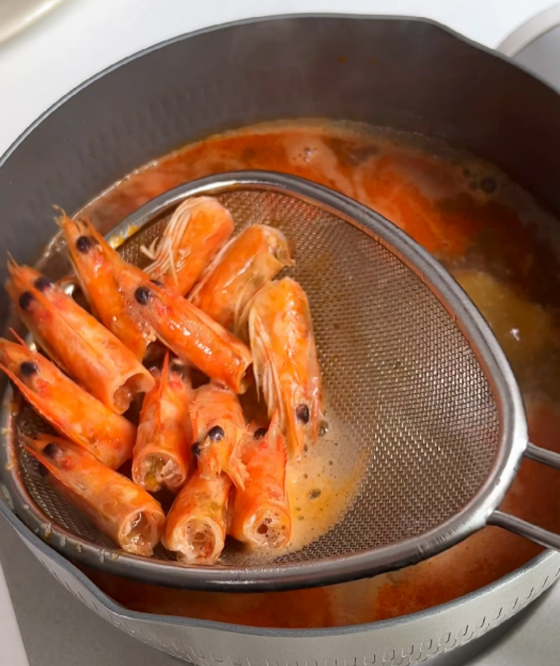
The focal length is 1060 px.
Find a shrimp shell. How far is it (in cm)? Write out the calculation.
Location: (286, 359)
Opposite edges: (274, 282), (301, 455)
Size in pixels = √((301 - 274)² + (455 - 282)²) = 175 px
Physical size ≈ 5.9 cm
Depth = focal length · physical size / size in pixels = 1060 · 5.9 / 175 = 35.7 cm
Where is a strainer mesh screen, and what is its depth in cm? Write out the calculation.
Location: (367, 382)
Opposite edges: (250, 189), (447, 519)
Size in pixels = √((447 - 250)² + (519 - 189)²) = 384 px
Physical size ≈ 12.8 cm
Depth = focal length · physical size / size in pixels = 1060 · 12.8 / 384 = 35.3 cm
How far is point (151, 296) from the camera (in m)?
0.353
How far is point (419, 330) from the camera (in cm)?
35.8
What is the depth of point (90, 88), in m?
0.356
